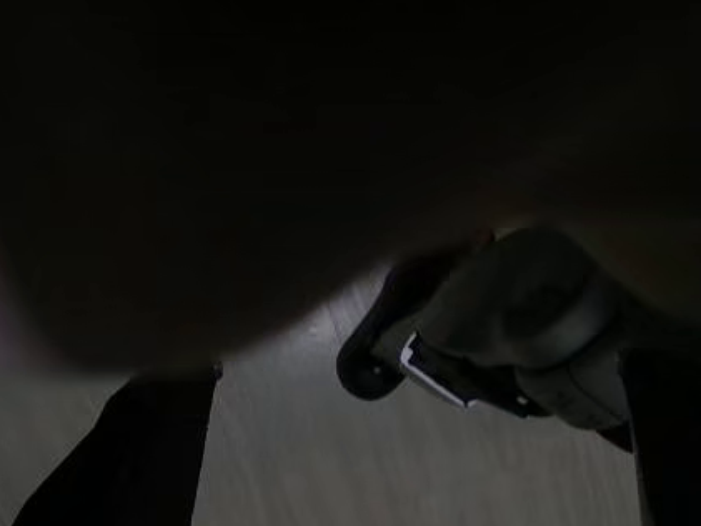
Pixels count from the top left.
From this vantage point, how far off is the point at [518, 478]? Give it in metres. 0.658 m.
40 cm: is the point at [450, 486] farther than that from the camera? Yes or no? Yes.
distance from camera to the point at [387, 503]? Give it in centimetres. Estimated at 64.4 cm.
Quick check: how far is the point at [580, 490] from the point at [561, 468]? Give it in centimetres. Around 3.2 cm, point to point.
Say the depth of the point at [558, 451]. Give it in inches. 25.9 in or so.
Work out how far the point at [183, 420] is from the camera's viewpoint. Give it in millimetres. The camera is 90 mm from the point at [183, 420].
